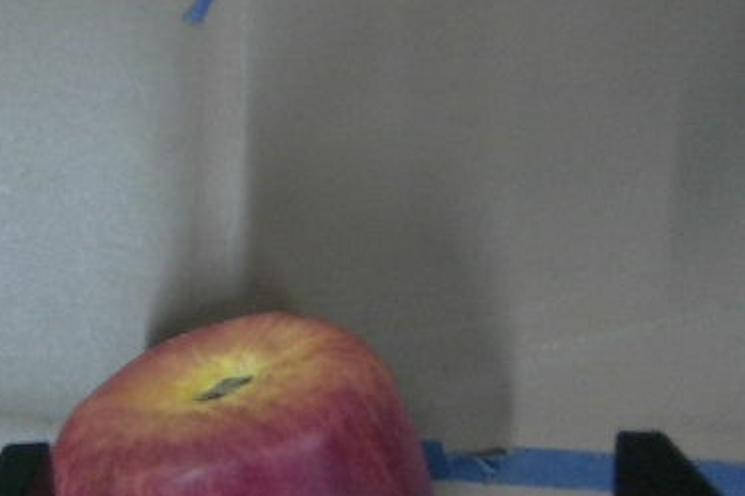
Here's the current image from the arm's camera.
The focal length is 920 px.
**Report fingertip-to-red apple range. Answer in inches.**
Something like 0.6 in.

